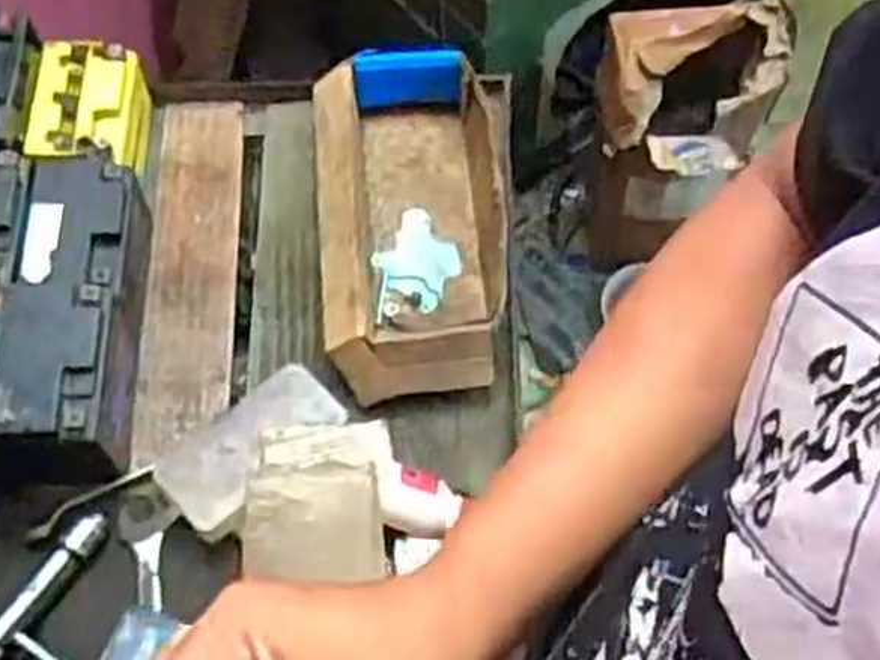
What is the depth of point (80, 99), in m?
0.827
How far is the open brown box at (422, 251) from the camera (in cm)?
84.4
